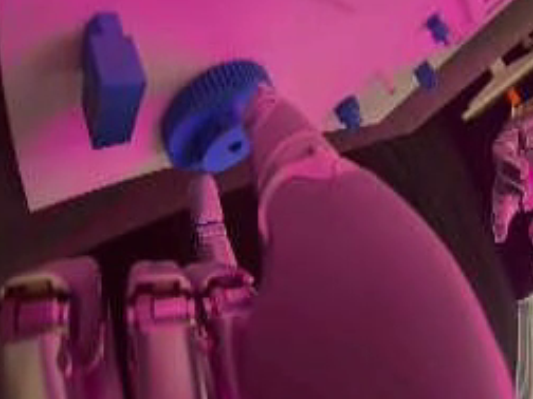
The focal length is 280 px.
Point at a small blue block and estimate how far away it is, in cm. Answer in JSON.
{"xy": [113, 79], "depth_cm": 5.7}
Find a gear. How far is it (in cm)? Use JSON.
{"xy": [216, 117], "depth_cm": 11.5}
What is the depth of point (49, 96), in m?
0.069
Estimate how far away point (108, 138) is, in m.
0.068
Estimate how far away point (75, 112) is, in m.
0.083
